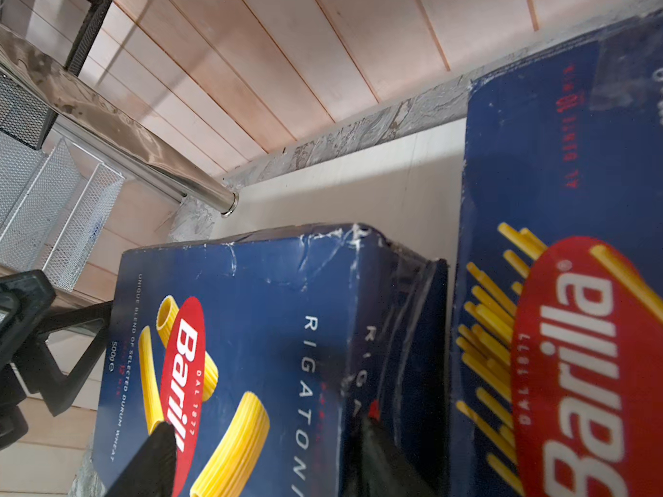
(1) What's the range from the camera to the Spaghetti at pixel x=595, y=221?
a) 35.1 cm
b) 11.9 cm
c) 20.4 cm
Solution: b
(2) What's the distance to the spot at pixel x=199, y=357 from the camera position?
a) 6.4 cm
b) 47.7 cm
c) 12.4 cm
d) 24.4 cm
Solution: c
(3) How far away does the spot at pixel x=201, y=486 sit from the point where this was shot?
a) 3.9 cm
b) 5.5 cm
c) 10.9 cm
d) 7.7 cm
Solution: c
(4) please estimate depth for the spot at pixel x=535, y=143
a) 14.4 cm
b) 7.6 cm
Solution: a
